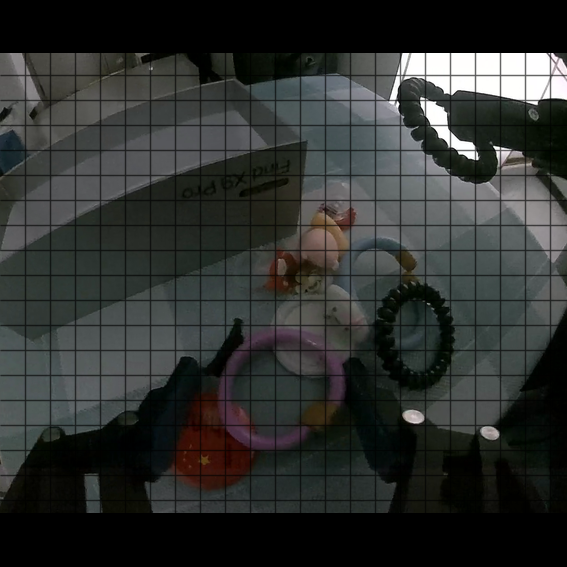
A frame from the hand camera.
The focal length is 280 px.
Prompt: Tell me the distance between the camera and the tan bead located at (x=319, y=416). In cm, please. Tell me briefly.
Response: Roughly 9.8 centimetres.

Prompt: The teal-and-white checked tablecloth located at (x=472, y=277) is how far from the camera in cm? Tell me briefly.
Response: Maybe 15.1 centimetres.

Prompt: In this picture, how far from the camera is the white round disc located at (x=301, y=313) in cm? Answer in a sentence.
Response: The white round disc located at (x=301, y=313) sits about 13.4 centimetres away.

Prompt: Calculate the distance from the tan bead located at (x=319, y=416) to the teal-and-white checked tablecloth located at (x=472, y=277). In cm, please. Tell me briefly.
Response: About 13.4 centimetres apart.

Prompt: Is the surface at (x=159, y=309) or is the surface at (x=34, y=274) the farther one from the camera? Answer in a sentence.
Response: The more distant is the surface at (x=159, y=309).

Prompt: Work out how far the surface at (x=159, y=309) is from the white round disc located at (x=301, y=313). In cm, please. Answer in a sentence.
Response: They're about 7.2 centimetres apart.

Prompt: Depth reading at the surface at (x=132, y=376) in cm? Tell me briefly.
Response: Estimated at 11.4 centimetres.

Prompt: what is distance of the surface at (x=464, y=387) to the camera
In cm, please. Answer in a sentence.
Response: The camera is 11.8 centimetres from the surface at (x=464, y=387).

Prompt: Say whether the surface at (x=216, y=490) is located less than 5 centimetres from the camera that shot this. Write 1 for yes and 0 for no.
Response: 0

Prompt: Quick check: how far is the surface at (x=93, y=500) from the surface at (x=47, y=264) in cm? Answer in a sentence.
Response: I'd say 11.5 centimetres.

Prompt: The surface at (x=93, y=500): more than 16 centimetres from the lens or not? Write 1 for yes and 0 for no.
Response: 0

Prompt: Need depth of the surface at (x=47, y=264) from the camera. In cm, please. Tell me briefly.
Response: 8.8 centimetres.

